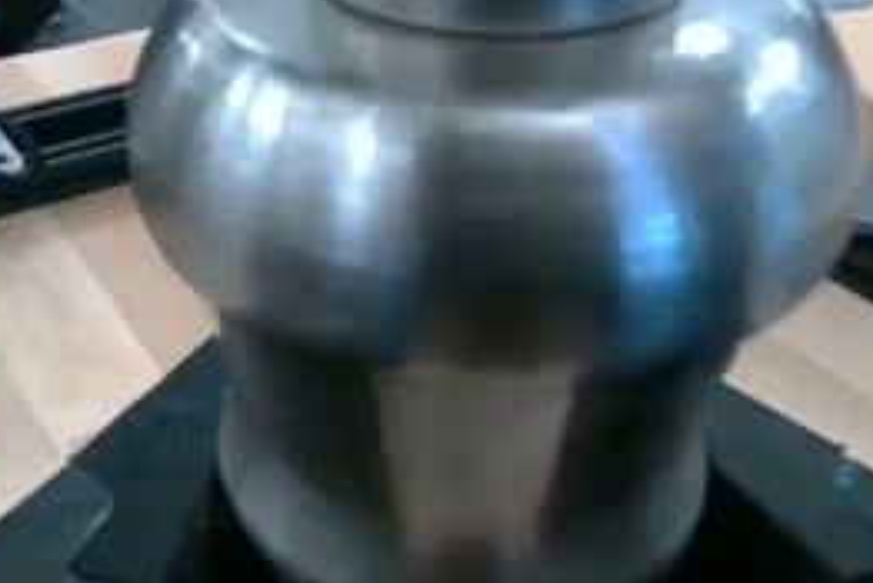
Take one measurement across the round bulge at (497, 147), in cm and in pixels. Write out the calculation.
Real span ≈ 4.4 cm
Endpoints: (131, 136), (863, 159)
Span in pixels = √((863 − 131)² + (159 − 136)²) = 732 px
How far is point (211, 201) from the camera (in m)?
0.062
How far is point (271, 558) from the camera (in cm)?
7.1
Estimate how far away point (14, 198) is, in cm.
51.7
